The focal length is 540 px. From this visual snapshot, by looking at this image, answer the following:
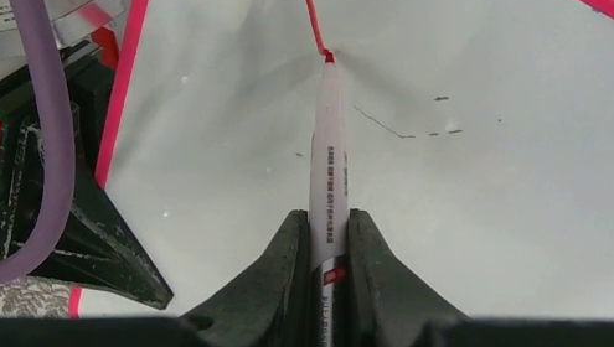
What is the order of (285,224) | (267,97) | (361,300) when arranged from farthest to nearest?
(267,97)
(285,224)
(361,300)

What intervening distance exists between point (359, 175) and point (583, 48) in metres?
0.090

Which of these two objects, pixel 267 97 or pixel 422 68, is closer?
pixel 422 68

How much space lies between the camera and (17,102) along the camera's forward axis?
0.677 feet

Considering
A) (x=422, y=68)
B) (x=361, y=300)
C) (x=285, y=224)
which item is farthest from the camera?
(x=422, y=68)

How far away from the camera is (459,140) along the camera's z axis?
7.39 inches

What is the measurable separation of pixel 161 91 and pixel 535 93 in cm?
13.5

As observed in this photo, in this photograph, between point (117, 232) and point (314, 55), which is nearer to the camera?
point (314, 55)

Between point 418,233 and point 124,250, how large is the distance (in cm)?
13.8

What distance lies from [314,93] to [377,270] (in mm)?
104

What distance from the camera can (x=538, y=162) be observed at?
0.607 ft

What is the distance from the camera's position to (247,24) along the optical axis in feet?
0.596

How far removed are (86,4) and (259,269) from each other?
130mm

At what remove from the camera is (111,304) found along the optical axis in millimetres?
310

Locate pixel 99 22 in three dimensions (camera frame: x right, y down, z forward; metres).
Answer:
(-0.072, -0.053, 0.189)

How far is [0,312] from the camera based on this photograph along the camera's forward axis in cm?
34.4

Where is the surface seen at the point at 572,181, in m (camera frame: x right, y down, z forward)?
(0.094, 0.003, 0.186)

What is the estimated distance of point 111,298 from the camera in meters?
0.305

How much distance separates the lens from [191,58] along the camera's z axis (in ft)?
0.642

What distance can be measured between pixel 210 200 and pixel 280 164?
0.041m

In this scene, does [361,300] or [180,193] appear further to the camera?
[180,193]

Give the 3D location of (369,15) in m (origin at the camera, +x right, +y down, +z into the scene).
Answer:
(0.020, -0.051, 0.170)

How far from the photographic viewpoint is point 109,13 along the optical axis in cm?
19.3
